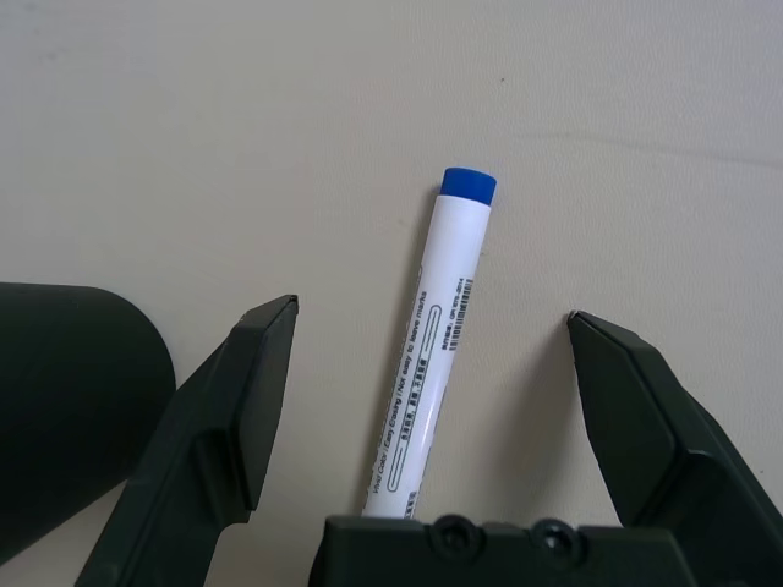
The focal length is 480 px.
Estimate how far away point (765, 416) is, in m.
0.125
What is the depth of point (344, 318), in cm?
14.1
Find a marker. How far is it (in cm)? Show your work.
Location: (460, 214)
Opposite edges: (405, 339), (454, 351)
Span in pixels = sqrt((454 - 405)^2 + (351 - 339)^2) = 50 px
Real span ≈ 1.3 cm
Distance from the camera = focal length * real span / span in pixels = 480 * 1.3 / 50 = 12.5 cm
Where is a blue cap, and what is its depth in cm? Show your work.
Location: (469, 184)
Opposite edges: (443, 179), (493, 190)
Span in pixels = sqrt((493 - 443)^2 + (190 - 179)^2) = 51 px
Real span ≈ 1.3 cm
Distance from the camera = focal length * real span / span in pixels = 480 * 1.3 / 51 = 12.2 cm
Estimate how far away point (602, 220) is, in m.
0.129
